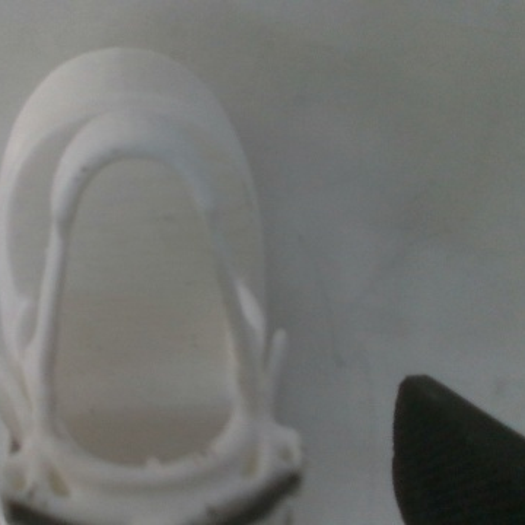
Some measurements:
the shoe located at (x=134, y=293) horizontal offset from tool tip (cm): 1.2 left
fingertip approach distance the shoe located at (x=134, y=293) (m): 0.017
